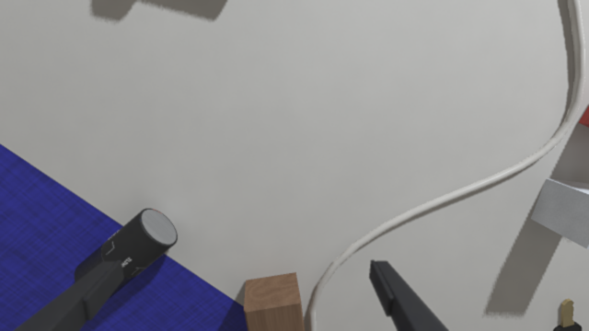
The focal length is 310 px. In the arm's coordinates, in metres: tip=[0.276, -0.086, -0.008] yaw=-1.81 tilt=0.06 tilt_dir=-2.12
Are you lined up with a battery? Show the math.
Battery: pixel (133, 245)
Going straight down, the gripper lands at: (253, 188)
Gap right in the picture ≈ -0.062 m
Gap up in the picture ≈ -0.021 m
Picture right, in the arm's axes = (cos(yaw), sin(yaw)) = (cos(-1.81), sin(-1.81)) = (-0.237, -0.972)
Picture up, in the arm's axes = (-sin(yaw), cos(yaw)) = (0.972, -0.237)
Move = gap right × picture right + gap up × picture up = -0.062 × (-0.237, -0.972) + (-0.021) × (0.972, -0.237) = (-0.006, 0.065) m
Goal = tip + move = (0.276, -0.086) + (-0.006, 0.065) = (0.270, -0.021) m
Distance to move = √((-0.006)² + 0.065²) = 0.065 m
Lined up (within 0.02 m)? 0.065 ≥ 0.02, so no
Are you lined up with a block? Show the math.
Block: pixel (564, 210)
Going straight down, the gripper lands at: (253, 188)
Gap right in the picture ≈ 0.189 m
Gap up in the picture ≈ -0.010 m
Picture right, in the arm's axes = (cos(yaw), sin(yaw)) = (cos(-1.81), sin(-1.81)) = (-0.237, -0.972)
Picture up, in the arm's axes = (-sin(yaw), cos(yaw)) = (0.972, -0.237)
Move = gap right × picture right + gap up × picture up = 0.189 × (-0.237, -0.972) + (-0.010) × (0.972, -0.237) = (-0.055, -0.181) m
Goal = tip + move = (0.276, -0.086) + (-0.055, -0.181) = (0.221, -0.267) m
Distance to move = √((-0.055)² + (-0.181)²) = 0.189 m
Lined up (within 0.02 m)? 0.189 ≥ 0.02, so no
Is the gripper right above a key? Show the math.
Key: pixel (568, 318)
Going straight down, the gripper lands at: (253, 188)
Gap right in the picture ≈ 0.239 m
Gap up in the picture ≈ -0.108 m
Picture right, in the arm's axes = (cos(yaw), sin(yaw)) = (cos(-1.81), sin(-1.81)) = (-0.237, -0.972)
Picture up, in the arm's axes = (-sin(yaw), cos(yaw)) = (0.972, -0.237)
Move = gap right × picture right + gap up × picture up = 0.239 × (-0.237, -0.972) + (-0.108) × (0.972, -0.237) = (-0.162, -0.207) m
Goal = tip + move = (0.276, -0.086) + (-0.162, -0.207) = (0.114, -0.293) m
Distance to move = √((-0.162)² + (-0.207)²) = 0.263 m
Lined up (within 0.02 m)? 0.263 ≥ 0.02, so no
